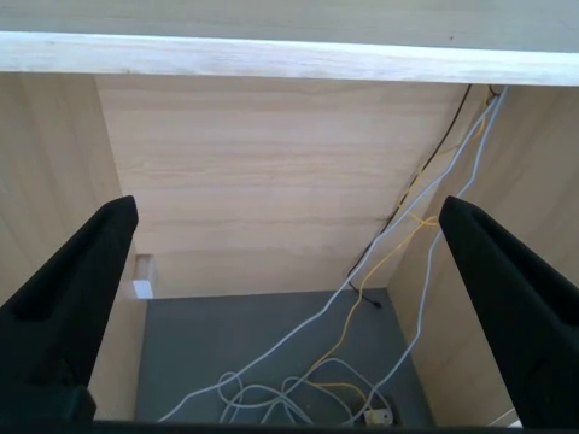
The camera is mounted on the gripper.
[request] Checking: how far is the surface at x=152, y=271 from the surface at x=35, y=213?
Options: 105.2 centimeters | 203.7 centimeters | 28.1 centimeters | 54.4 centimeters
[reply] 54.4 centimeters
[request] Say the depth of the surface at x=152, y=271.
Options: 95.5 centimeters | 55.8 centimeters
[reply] 95.5 centimeters
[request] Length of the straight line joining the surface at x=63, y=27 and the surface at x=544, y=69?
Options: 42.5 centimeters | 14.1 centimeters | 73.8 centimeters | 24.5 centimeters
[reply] 24.5 centimeters
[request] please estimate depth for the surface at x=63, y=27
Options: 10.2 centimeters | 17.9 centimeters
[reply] 17.9 centimeters
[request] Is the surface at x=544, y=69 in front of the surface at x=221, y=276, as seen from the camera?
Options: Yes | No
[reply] Yes
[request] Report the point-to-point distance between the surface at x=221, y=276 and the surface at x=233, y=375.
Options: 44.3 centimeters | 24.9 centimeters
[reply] 24.9 centimeters
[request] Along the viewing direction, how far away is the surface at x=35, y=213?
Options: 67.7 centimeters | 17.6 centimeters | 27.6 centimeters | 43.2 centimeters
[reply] 43.2 centimeters
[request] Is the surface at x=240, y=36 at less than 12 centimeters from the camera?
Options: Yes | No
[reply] No
